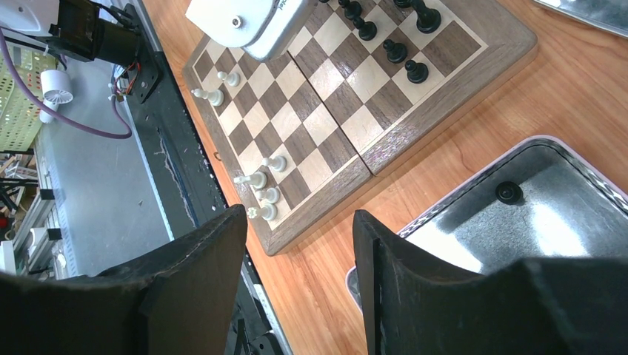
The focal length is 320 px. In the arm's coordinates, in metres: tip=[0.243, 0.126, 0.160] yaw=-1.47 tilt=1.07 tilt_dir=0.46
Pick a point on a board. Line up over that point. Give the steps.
Board: at (328, 92)
Where the gripper would land: (399, 208)
Error right in the picture ~ -0.055 m
Error up in the picture ~ 0.105 m
Picture right, in the arm's axes = (cos(yaw), sin(yaw)) = (cos(-1.47), sin(-1.47)) = (0.101, -0.995)
Picture up, in the arm's axes = (-sin(yaw), cos(yaw)) = (0.995, 0.101)
Move = error right * picture right + error up * picture up = -0.055 * (0.101, -0.995) + 0.105 * (0.995, 0.101) = (0.099, 0.065) m
Target = tip + move = (0.243, 0.126) + (0.099, 0.065) = (0.342, 0.191) m
Distance to move = sqrt(0.099**2 + 0.065**2) = 0.118 m
Lined up before the move (within 0.02 m)? 0.118 >= 0.02, so no
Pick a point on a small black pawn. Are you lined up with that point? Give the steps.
Small black pawn: at (417, 69)
Where the gripper would land: (399, 208)
Error right in the picture ~ 0.028 m
Error up in the picture ~ 0.104 m
Picture right, in the arm's axes = (cos(yaw), sin(yaw)) = (cos(-1.47), sin(-1.47)) = (0.101, -0.995)
Picture up, in the arm's axes = (-sin(yaw), cos(yaw)) = (0.995, 0.101)
Move = error right * picture right + error up * picture up = 0.028 * (0.101, -0.995) + 0.104 * (0.995, 0.101) = (0.106, -0.017) m
Target = tip + move = (0.243, 0.126) + (0.106, -0.017) = (0.349, 0.109) m
Distance to move = sqrt(0.106**2 + (-0.017)**2) = 0.107 m
Lined up (within 0.02 m)? 0.107 >= 0.02, so no
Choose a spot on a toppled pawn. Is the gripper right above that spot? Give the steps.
Toppled pawn: at (255, 179)
Where the gripper would land: (399, 208)
Error right in the picture ~ -0.137 m
Error up in the picture ~ 0.029 m
Picture right, in the arm's axes = (cos(yaw), sin(yaw)) = (cos(-1.47), sin(-1.47)) = (0.101, -0.995)
Picture up, in the arm's axes = (-sin(yaw), cos(yaw)) = (0.995, 0.101)
Move = error right * picture right + error up * picture up = -0.137 * (0.101, -0.995) + 0.029 * (0.995, 0.101) = (0.015, 0.139) m
Target = tip + move = (0.243, 0.126) + (0.015, 0.139) = (0.258, 0.265) m
Distance to move = sqrt(0.015**2 + 0.139**2) = 0.140 m
Lined up (within 0.02 m)? 0.140 >= 0.02, so no
